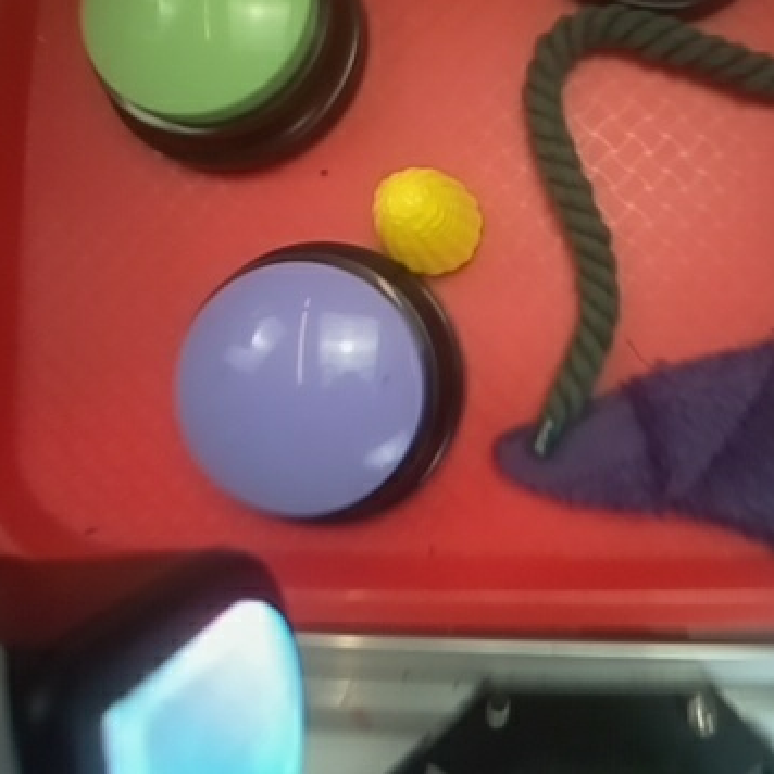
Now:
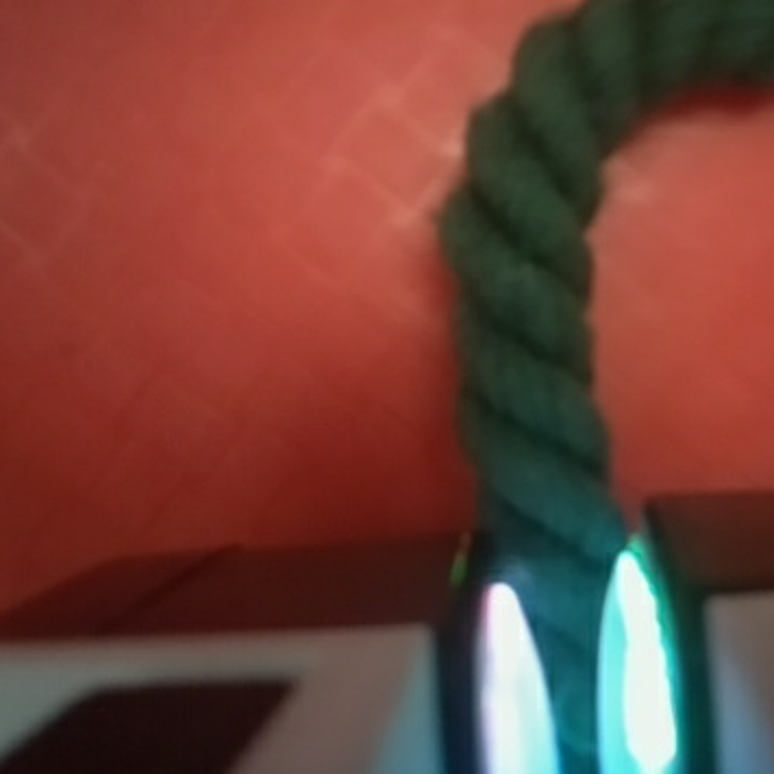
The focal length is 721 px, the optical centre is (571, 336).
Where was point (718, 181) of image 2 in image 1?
[687, 99]
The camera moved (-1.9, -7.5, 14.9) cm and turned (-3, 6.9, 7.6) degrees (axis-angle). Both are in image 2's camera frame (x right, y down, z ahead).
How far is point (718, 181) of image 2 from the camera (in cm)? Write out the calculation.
Match in image 1: (687, 99)
Lens distortion: small
With the camera's turn undone = (687, 99) rotated by (3, -6.9, -7.6) degrees = (566, 51)
Parallax in x = 566 - 718 = -152 px
Pixels from centre = 566 - 571 = -5 px
Depth = (focal length * move right - pixels from centre * move ahead) / parallax = (721 * (-1.9) - (-5) * 14.9) / (-152) = (-1369.9 - (-74.5)) / (-152) = -1295.4 / (-152) = 8.5 cm
